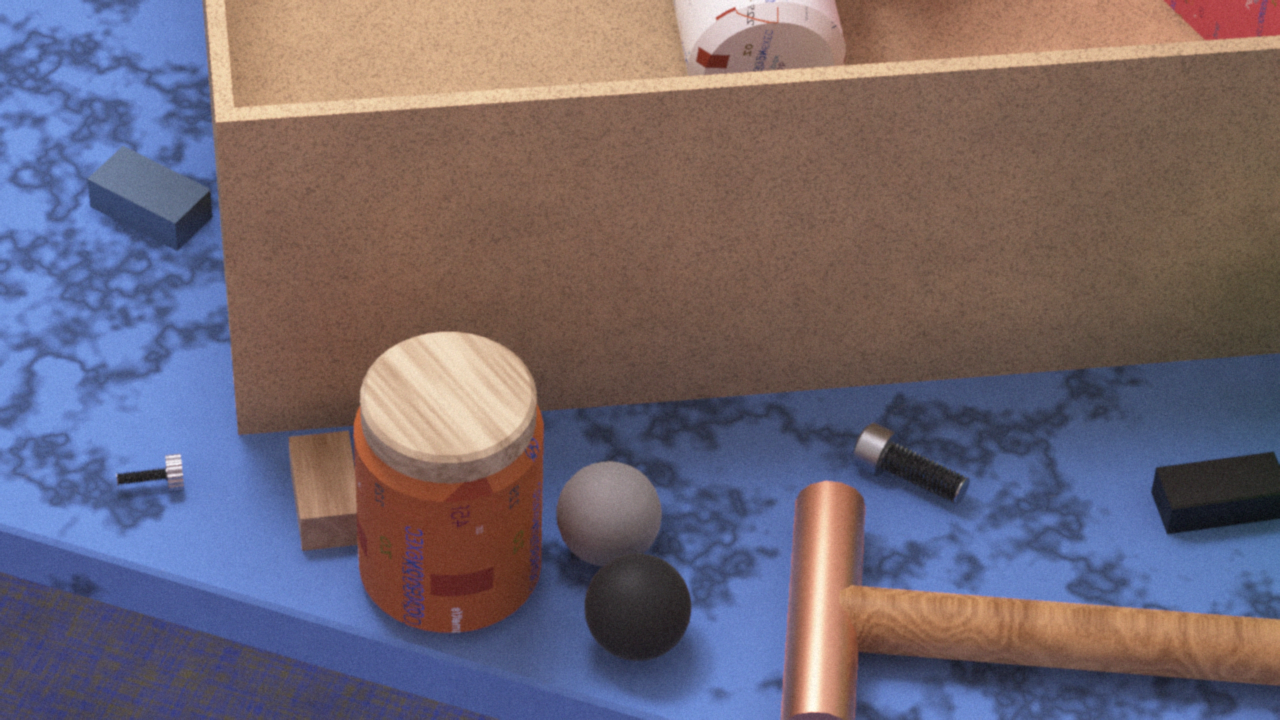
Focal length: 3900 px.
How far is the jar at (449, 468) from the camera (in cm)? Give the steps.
True span ~ 11.4 cm
Edges: (449, 332), (449, 632)
Apparent span = 632 - 332 = 300 px
Distance = focal length * true span / apparent span = 3900 * 11.4 / 300 = 148.2 cm
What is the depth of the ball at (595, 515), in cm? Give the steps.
True span ~ 3.9 cm
Edges: (558, 526), (657, 497)
Apparent span = sqrt((657 - 558)**2 + (526 - 497)**2) = 103 px
Distance = focal length * true span / apparent span = 3900 * 3.9 / 103 = 147.7 cm
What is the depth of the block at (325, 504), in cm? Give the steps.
True span ~ 4.5 cm
Edges: (318, 434), (330, 547)
Apparent span = sqrt((330 - 318)**2 + (547 - 434)**2) = 114 px
Distance = focal length * true span / apparent span = 3900 * 4.5 / 114 = 153.9 cm
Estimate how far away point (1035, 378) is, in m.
1.557
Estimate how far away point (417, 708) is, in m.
2.312
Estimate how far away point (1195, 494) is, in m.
1.496
